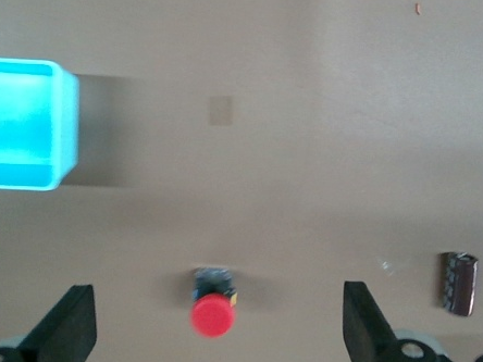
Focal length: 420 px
[request] is the red cap left of the jaws
[reply] Yes
[request] Which way in the onboard image, up or down, gets the tool pointing at the red cap?
[reply] Down
[request] How far should I advance the hand so its fingertips are level with the red cap?
[reply] Roughly 196 millimeters
